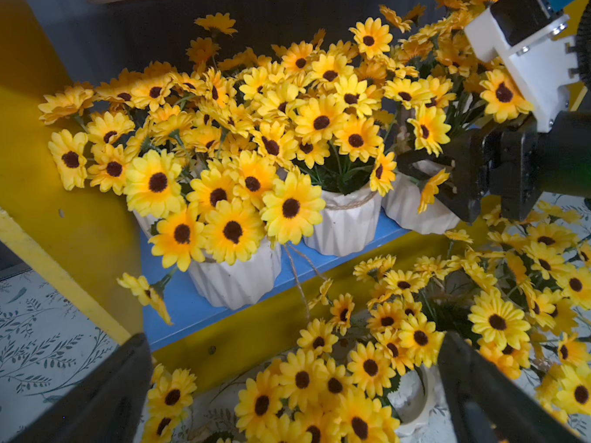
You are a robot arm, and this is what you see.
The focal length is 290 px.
Tell me the sideways offset of the blue board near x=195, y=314 relative to the end effector. Measure in metres. Reply in plain English.
0.090 m left, approximately.
State whether the white ribbed sunflower pot near x=233, y=287 appears left or right of the gripper. Reply in plain English.
Left, as far as I can tell.
If the gripper moves 0.3 m in the direction it points, is it still short of the blue board, or not? Reply YES or NO.
NO
How far in front of the tool tip does the white ribbed sunflower pot near x=233, y=287 sit along the tool axis, ignoring sideways offset? Measure in metres. Reply in plain English.
Roughly 0.120 m.
